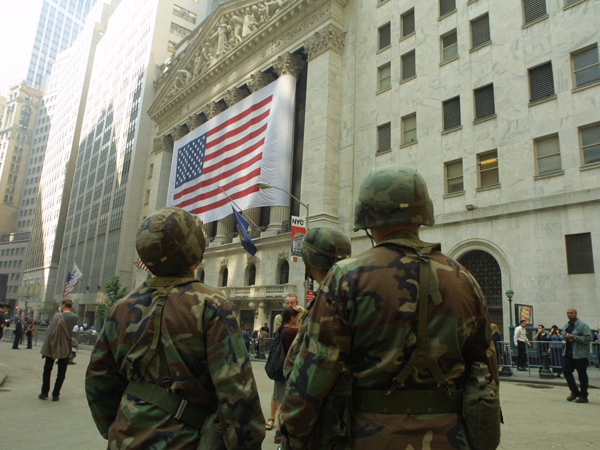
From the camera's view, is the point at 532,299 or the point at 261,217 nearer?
the point at 532,299

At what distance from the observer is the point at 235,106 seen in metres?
36.3

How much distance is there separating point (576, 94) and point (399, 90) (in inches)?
389

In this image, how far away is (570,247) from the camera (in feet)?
58.8

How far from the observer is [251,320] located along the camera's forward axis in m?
33.2

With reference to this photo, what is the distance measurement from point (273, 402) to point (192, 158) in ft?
115

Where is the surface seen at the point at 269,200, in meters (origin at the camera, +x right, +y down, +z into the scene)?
(-1.96, -1.59, 29.64)

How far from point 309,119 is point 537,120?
50.1 feet

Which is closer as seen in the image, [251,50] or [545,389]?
[545,389]

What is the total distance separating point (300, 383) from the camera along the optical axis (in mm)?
2268

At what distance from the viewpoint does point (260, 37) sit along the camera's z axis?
121 feet

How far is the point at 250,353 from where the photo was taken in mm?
26665

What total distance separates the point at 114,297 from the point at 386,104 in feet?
106

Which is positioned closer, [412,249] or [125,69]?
[412,249]

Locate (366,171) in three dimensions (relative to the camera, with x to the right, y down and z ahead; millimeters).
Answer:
(3930, -3152, 26918)

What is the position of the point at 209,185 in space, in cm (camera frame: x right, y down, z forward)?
(-706, -305, 3599)

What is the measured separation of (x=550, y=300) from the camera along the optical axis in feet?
58.7

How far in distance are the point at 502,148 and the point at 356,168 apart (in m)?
9.50

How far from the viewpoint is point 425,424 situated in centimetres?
218

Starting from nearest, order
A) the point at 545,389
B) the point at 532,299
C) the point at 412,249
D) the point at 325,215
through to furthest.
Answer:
1. the point at 412,249
2. the point at 545,389
3. the point at 532,299
4. the point at 325,215

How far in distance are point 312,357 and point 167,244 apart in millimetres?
1220

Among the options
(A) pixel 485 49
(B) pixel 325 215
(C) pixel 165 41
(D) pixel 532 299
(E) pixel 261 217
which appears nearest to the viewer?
(D) pixel 532 299

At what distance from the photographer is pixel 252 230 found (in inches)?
1331
